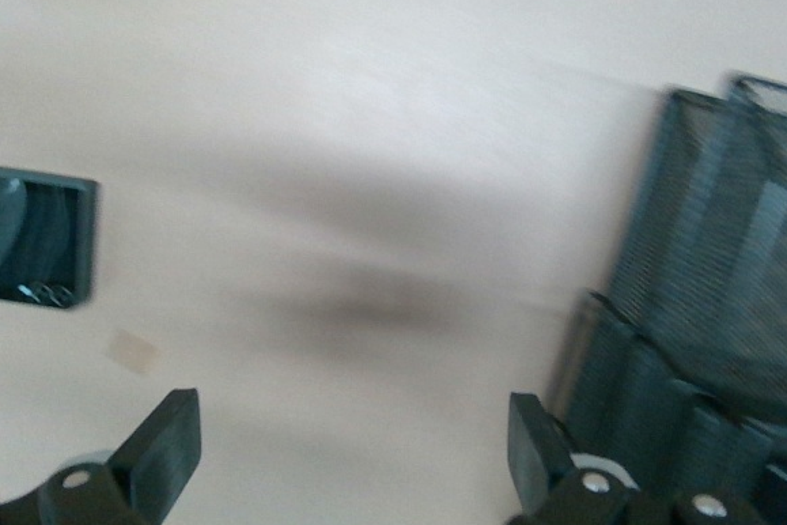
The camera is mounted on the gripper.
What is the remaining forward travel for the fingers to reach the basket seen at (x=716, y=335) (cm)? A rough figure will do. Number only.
5
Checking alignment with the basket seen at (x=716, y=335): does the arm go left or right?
right
